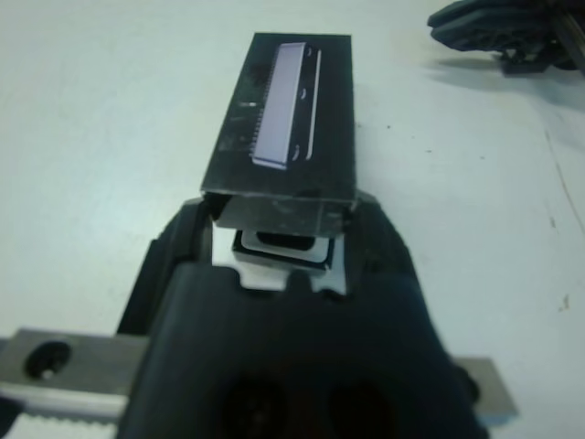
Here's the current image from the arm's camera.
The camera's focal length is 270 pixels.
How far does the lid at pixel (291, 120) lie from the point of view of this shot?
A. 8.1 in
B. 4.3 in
B

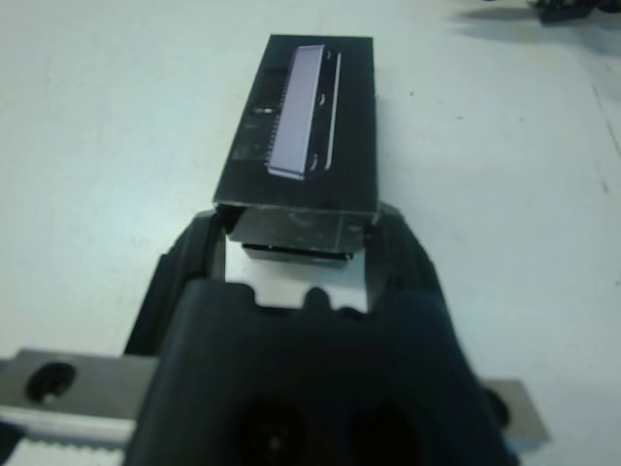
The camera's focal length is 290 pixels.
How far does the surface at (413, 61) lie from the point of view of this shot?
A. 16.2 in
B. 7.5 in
B

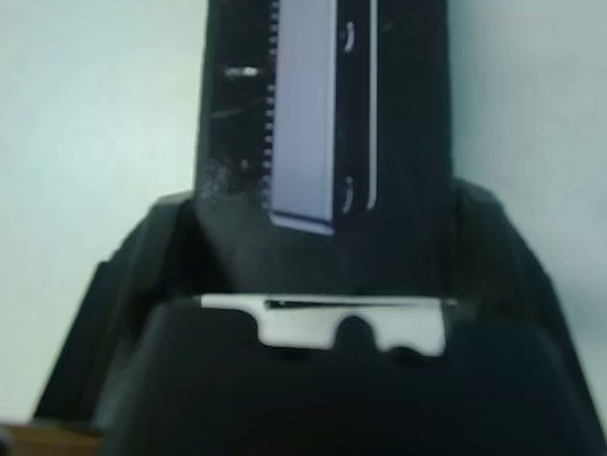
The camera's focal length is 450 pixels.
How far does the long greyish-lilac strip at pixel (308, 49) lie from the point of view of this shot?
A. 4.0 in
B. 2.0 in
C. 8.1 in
A

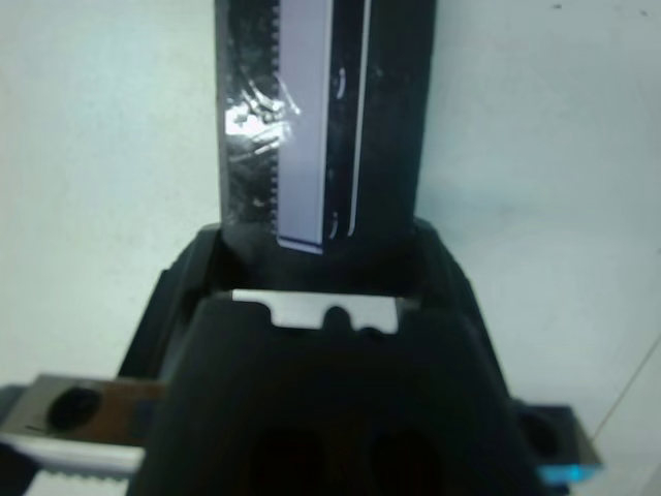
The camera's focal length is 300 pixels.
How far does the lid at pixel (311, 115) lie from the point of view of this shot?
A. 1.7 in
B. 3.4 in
B

